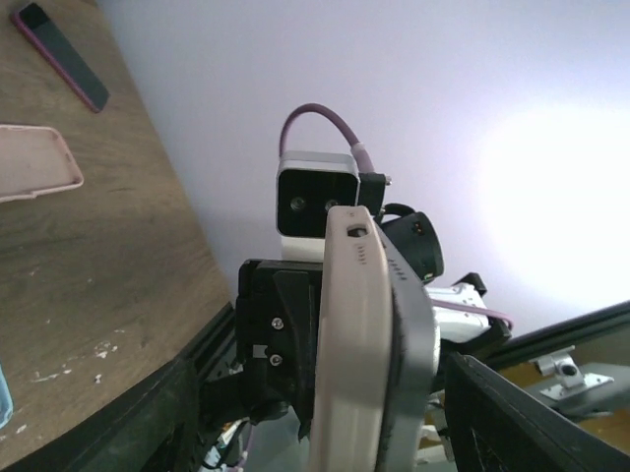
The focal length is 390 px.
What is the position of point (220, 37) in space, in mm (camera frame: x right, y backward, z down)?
(-201, -777, -410)

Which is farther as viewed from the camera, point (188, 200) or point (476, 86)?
point (188, 200)

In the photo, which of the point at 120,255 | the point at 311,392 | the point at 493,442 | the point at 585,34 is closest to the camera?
the point at 493,442

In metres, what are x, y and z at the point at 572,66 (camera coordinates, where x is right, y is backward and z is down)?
(0.481, -0.723, -0.329)

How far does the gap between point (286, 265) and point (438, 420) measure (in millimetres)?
804

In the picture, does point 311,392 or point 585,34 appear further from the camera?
point 585,34

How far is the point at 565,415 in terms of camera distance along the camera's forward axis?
0.632 m

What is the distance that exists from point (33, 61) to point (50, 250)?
272 mm

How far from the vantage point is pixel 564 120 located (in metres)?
0.737

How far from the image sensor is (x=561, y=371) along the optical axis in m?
0.788

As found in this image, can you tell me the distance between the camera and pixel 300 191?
20.1 centimetres

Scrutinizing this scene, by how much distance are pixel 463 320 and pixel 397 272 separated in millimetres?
399

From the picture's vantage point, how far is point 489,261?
2.602 ft

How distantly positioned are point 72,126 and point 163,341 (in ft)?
1.045

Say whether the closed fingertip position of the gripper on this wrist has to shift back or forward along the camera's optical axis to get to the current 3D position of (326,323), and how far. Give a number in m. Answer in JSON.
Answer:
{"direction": "back", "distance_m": 0.019}

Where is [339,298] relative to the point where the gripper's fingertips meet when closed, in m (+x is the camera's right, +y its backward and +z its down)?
(0.003, 0.018, -0.023)

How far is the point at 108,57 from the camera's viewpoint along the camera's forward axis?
0.689 meters

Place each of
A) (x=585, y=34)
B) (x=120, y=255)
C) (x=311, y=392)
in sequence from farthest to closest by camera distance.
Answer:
(x=585, y=34) > (x=120, y=255) > (x=311, y=392)

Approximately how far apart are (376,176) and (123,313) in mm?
405

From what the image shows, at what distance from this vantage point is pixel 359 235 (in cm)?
9.8

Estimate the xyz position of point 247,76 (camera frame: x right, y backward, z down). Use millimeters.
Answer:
(-146, -783, -333)

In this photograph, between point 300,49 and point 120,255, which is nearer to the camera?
point 120,255

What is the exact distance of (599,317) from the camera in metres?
0.793

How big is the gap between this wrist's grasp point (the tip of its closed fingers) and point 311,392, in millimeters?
57

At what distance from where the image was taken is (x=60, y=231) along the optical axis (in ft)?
1.403

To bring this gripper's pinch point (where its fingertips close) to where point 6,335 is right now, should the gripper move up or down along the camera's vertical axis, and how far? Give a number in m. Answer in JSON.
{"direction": "down", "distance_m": 0.048}

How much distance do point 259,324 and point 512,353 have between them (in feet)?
2.489
